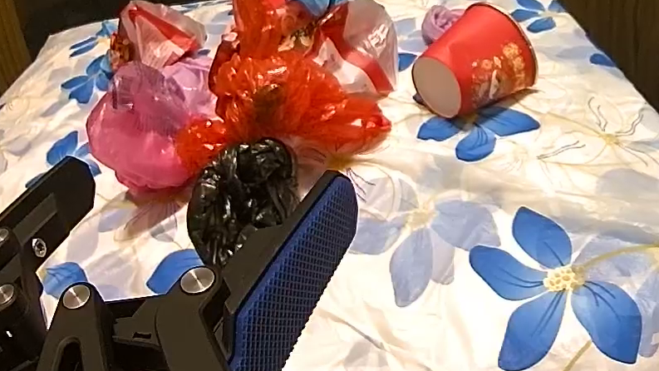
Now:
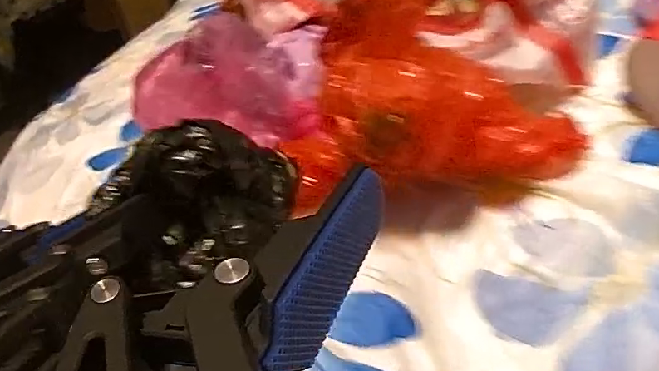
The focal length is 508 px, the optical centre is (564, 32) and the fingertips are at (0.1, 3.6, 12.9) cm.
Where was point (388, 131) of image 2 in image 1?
[262, 121]
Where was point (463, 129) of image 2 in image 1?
[314, 117]
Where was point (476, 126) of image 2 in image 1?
[324, 115]
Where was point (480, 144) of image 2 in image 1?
[327, 128]
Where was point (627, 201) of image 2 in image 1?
[420, 164]
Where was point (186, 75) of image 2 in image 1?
[118, 115]
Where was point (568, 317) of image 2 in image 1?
[392, 236]
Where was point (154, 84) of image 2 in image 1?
[100, 126]
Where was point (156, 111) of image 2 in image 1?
[106, 145]
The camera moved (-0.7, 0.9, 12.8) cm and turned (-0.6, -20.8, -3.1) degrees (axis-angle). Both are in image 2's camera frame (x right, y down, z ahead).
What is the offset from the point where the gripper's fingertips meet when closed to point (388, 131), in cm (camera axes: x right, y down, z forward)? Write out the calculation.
In image 1: (262, 121)
Lens distortion: too large to triangulate
Depth by eye ≈ 19.0 cm
Right of the camera ≈ -7.0 cm
Down from the camera ≈ 3.9 cm
From the fingertips = (right, down, depth) - fingertips = (-7.0, 3.9, 19.0) - (0.1, 3.6, 12.9) = (-7.1, 0.3, 6.1) cm
Between the fingers? no
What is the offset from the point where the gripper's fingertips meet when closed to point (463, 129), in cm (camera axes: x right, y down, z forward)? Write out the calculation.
In image 1: (314, 117)
Lens distortion: too large to triangulate
Depth by eye ≈ 20.2 cm
Right of the camera ≈ -4.1 cm
Down from the camera ≈ 4.0 cm
From the fingertips = (right, down, depth) - fingertips = (-4.1, 4.0, 20.2) - (0.1, 3.6, 12.9) = (-4.2, 0.4, 7.3) cm
Between the fingers? no
